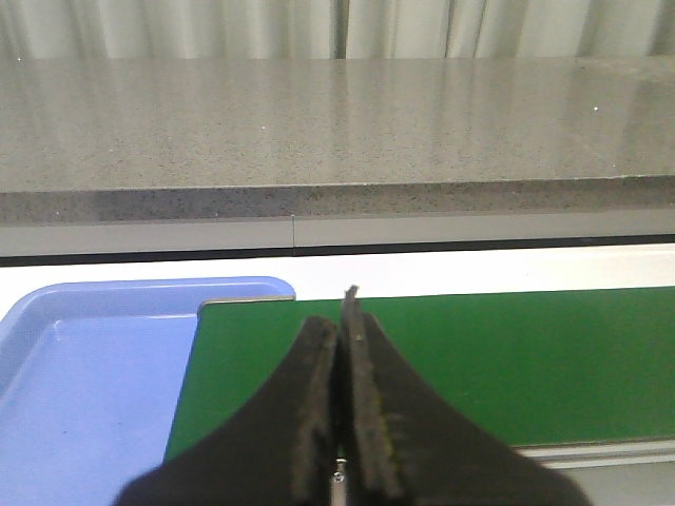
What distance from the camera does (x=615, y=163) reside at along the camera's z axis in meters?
0.613

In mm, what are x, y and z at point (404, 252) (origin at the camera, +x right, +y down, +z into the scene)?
(80, 28, 628)

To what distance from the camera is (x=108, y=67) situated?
103.4 cm

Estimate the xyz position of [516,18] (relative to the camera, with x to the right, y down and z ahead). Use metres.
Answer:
(0.397, -0.471, 1.164)

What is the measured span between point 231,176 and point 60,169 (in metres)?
0.198

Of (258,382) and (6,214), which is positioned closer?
(258,382)

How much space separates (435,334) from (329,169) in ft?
0.890

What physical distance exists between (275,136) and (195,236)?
186 mm

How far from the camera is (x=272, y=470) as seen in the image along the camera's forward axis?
0.062 meters

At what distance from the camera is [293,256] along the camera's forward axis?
620 mm

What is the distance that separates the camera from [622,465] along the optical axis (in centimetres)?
32.7

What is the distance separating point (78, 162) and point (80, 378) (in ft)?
0.916

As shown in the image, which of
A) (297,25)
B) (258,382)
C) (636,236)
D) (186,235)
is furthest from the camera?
(297,25)

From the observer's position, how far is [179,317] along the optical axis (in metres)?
0.514

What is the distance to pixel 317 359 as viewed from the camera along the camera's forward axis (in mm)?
94

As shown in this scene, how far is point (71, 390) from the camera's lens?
1.422 feet

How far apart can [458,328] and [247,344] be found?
162mm

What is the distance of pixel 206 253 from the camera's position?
610 millimetres

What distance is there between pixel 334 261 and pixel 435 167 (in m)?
0.163

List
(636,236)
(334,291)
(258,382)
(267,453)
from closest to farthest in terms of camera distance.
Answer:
(267,453), (258,382), (334,291), (636,236)

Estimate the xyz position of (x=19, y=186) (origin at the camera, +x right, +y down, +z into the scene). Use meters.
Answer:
(-0.341, -0.047, 0.558)

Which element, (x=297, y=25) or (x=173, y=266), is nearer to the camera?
(x=173, y=266)
